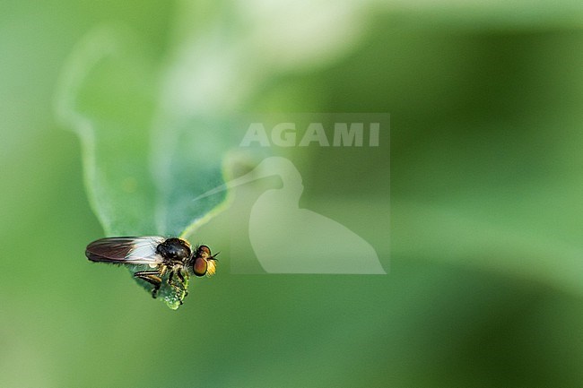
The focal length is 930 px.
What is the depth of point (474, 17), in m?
0.055
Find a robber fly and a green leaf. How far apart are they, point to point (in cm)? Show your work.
Robber fly: at (156, 258), depth ≈ 5.8 cm
Green leaf: at (139, 142), depth ≈ 5.7 cm
Difference across the image ≈ 0.7 cm
Depth difference = 5.8 − 5.7 = 0.1 cm
Total distance = √(difference across the image² + depth difference²) = √(0.7² + 0.1²) = 0.7 cm
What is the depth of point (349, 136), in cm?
5.8
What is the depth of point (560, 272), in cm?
5.3
